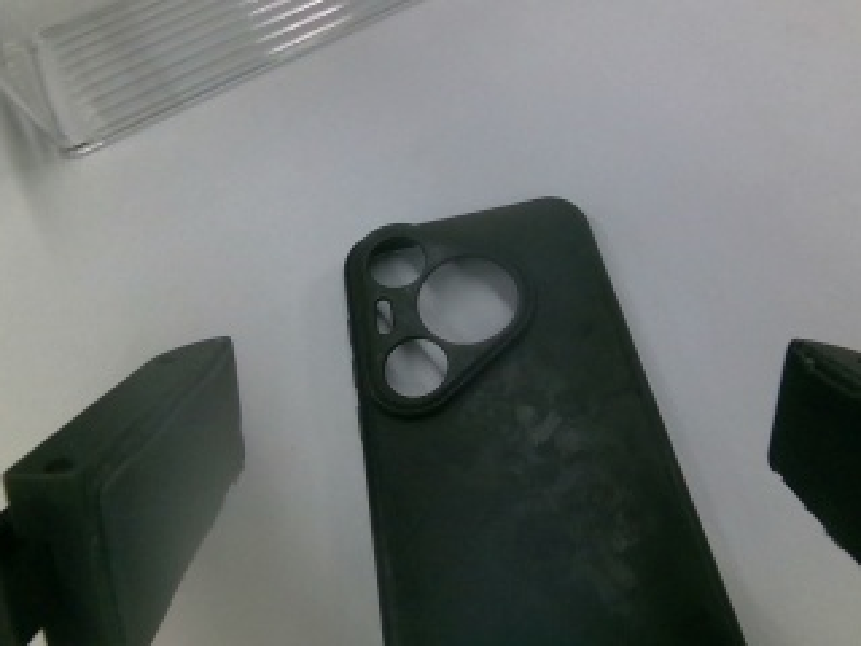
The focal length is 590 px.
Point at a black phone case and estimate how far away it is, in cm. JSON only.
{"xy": [542, 545], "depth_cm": 13.5}
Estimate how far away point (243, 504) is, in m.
0.16
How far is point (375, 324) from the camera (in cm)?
16.8
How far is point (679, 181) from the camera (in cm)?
19.4
